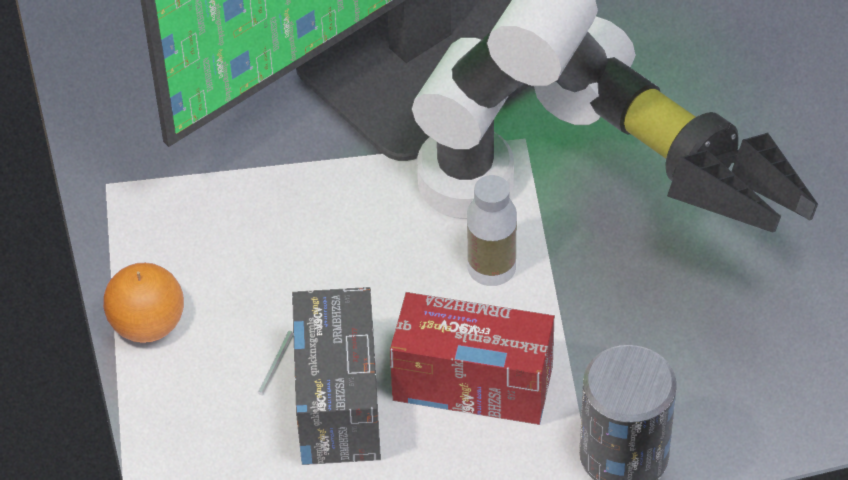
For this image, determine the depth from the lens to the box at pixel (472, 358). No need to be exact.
About 2.0m
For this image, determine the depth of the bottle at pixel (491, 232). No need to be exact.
About 2.1m
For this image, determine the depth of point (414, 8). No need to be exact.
About 2.3m
